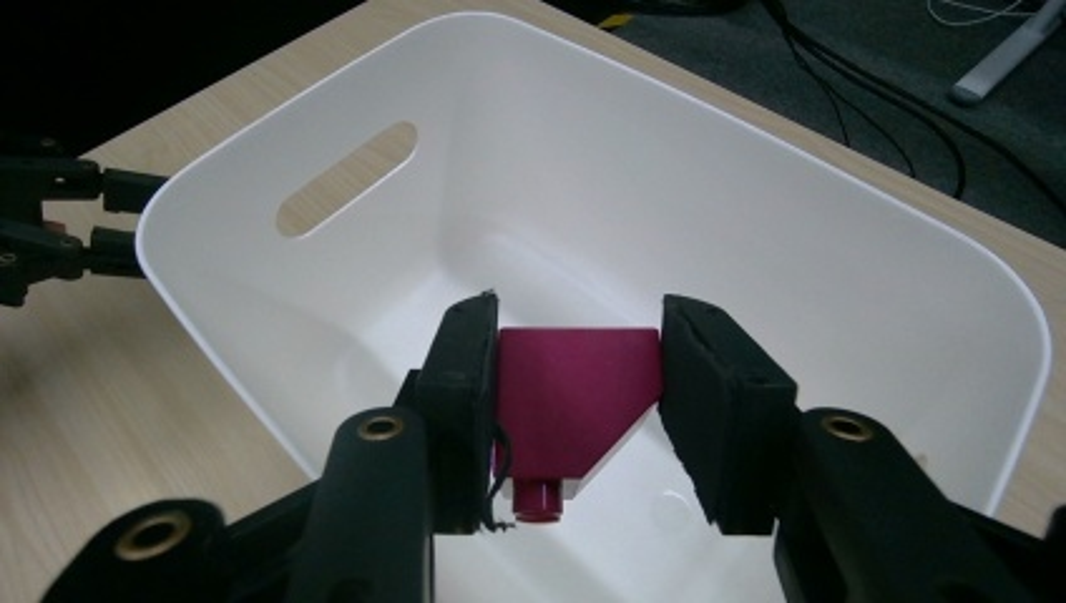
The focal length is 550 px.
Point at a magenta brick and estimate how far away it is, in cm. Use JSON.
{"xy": [571, 403], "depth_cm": 9.7}
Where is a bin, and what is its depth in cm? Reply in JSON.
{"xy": [878, 237], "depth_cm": 18.8}
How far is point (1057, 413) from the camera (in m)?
0.288
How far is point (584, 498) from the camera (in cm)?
27.2
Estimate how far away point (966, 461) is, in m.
0.147
